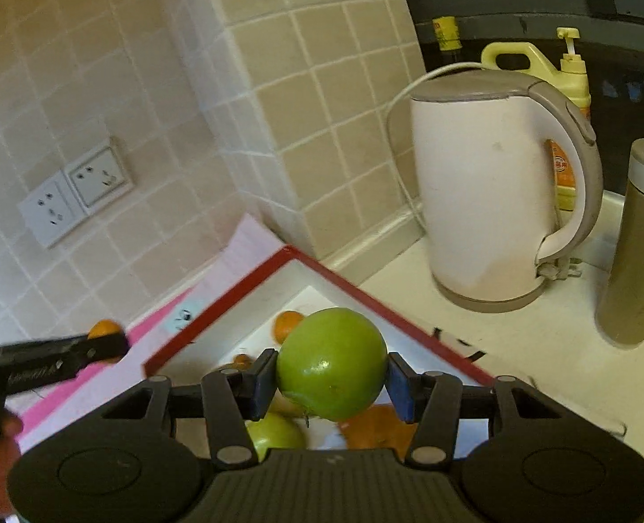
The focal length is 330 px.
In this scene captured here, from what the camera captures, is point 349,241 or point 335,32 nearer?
point 335,32

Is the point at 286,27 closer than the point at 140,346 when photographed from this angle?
Yes

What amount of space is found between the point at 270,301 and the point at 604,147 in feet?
1.64

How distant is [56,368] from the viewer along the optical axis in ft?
0.47

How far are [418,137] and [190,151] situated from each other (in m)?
0.34

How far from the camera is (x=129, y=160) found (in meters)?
0.41

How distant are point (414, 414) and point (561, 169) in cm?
37.7

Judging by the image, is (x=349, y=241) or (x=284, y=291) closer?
(x=284, y=291)

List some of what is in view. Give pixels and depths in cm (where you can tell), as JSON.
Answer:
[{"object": "olive thermos", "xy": [638, 248]}, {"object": "white electric kettle", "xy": [487, 186], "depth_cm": 25.1}, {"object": "green apple", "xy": [332, 363], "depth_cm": 11.4}]

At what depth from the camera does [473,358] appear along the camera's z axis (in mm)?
254

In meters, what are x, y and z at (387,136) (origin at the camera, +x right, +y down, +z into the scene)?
(0.083, -0.162, 0.399)

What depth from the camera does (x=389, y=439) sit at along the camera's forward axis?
0.637 ft

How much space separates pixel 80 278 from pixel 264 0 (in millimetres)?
452

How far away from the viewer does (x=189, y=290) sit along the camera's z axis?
0.49 metres

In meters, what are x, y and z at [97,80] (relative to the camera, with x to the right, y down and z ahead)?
(-0.317, -0.259, 0.335)

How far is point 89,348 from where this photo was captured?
0.17 meters

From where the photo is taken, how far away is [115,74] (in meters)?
0.35

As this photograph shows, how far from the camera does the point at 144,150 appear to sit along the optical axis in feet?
1.36
